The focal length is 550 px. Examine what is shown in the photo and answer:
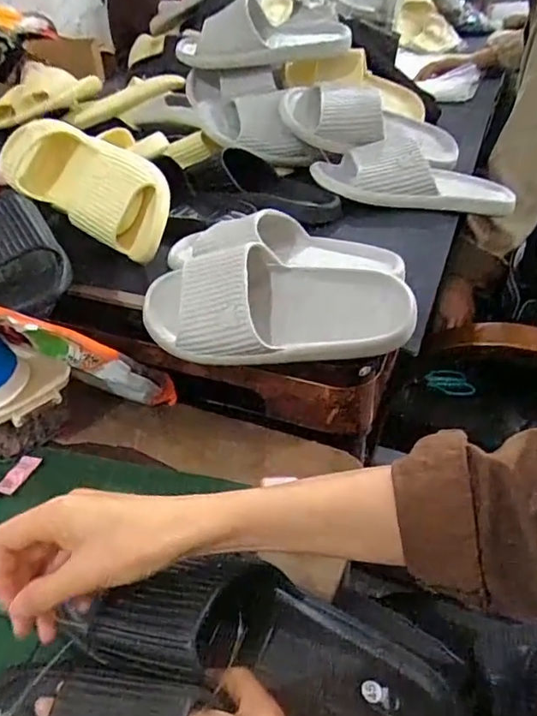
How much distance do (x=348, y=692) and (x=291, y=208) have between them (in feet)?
1.876

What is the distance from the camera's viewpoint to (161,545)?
32.2cm

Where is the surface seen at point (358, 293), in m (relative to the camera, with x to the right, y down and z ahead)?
(0.085, -0.061, 0.523)

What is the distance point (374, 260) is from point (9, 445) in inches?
16.83

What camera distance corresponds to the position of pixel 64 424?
0.586 m

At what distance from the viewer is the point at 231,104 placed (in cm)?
83.4

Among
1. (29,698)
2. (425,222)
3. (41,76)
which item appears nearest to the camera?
(29,698)

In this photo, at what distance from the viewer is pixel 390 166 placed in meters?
0.786

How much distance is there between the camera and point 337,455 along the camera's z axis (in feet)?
1.807

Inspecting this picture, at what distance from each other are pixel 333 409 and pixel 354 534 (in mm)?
235

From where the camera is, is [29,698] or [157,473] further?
[157,473]

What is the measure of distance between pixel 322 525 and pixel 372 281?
10.08 inches

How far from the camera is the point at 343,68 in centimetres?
88.4

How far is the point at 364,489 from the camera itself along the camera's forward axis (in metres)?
0.347

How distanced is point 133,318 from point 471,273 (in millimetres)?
750

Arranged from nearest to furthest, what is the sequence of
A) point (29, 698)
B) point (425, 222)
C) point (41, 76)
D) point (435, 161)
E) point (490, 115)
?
1. point (29, 698)
2. point (425, 222)
3. point (435, 161)
4. point (41, 76)
5. point (490, 115)

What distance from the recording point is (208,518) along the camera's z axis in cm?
32.7

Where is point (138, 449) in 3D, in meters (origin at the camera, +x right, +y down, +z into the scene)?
(-0.132, 0.093, 0.550)

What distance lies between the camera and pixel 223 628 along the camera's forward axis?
1.230 feet

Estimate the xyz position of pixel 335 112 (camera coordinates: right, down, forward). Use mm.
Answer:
(95, -351, 790)

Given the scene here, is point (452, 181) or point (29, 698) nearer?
point (29, 698)

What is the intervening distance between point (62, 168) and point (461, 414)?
80.7cm

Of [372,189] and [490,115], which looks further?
[490,115]
